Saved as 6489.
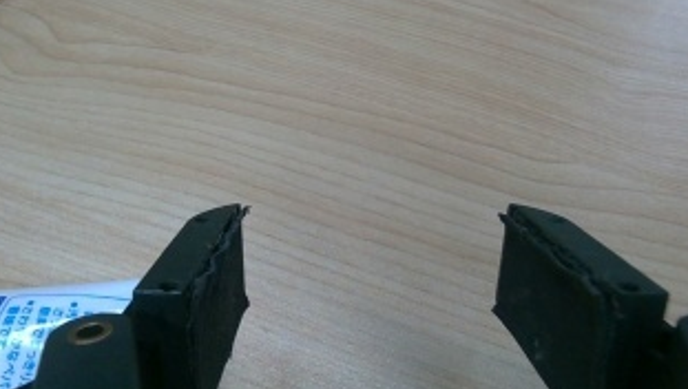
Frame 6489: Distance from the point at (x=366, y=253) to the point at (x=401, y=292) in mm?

17 mm

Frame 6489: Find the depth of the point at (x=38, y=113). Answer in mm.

188 mm

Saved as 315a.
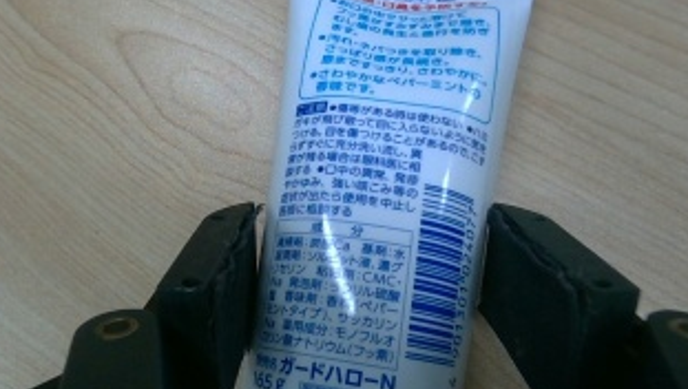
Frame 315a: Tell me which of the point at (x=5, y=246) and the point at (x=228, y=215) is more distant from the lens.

The point at (x=5, y=246)

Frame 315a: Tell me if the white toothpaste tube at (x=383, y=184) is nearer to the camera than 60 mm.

No

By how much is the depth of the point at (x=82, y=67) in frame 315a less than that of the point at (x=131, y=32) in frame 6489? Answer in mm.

89 mm

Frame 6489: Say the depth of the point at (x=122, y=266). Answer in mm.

148 mm

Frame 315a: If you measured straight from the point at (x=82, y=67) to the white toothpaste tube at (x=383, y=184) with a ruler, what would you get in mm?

94 mm

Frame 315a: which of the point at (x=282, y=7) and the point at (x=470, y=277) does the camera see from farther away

The point at (x=282, y=7)

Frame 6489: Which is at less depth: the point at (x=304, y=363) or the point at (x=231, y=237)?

The point at (x=231, y=237)

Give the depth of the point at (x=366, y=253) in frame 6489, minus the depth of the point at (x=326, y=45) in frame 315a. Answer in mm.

46 mm

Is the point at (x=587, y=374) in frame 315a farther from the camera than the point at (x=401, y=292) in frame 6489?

No

